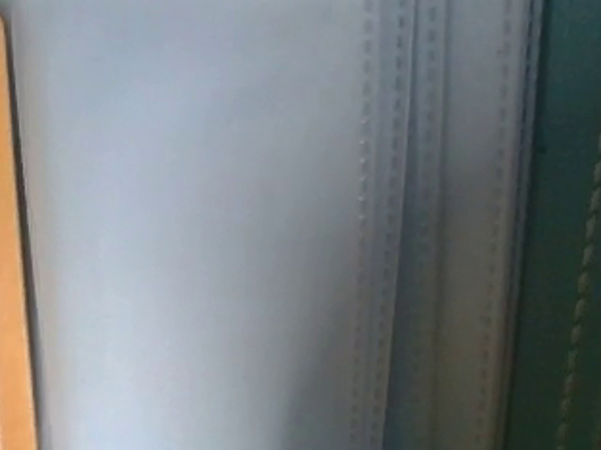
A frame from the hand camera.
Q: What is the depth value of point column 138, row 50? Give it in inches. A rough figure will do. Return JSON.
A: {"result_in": 4}
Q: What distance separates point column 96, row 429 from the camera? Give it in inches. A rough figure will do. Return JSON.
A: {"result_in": 4}
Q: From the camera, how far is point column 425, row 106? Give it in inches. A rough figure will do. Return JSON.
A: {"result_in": 3}
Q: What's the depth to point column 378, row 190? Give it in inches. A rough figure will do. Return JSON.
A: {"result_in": 3}
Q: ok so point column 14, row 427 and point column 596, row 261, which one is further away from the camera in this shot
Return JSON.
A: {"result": "point column 14, row 427"}
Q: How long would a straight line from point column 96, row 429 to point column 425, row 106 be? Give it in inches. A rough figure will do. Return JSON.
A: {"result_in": 3}
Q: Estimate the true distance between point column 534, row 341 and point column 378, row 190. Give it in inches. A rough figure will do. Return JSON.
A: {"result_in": 1}
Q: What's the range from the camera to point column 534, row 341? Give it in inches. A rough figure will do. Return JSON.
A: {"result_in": 3}
